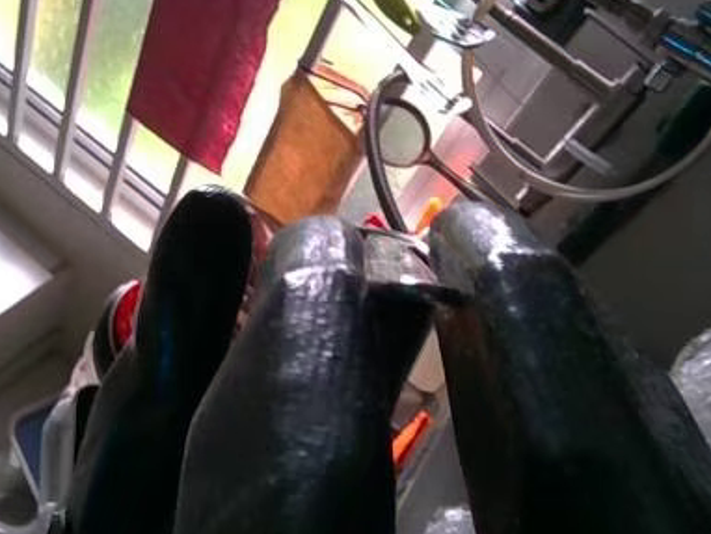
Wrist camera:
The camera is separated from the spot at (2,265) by 1230 millimetres.
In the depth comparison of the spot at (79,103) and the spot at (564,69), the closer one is the spot at (564,69).
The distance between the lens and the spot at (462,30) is 675 millimetres.
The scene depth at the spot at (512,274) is 74 millimetres.
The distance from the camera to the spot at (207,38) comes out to 878 millimetres.
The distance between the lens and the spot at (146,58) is 953 millimetres.
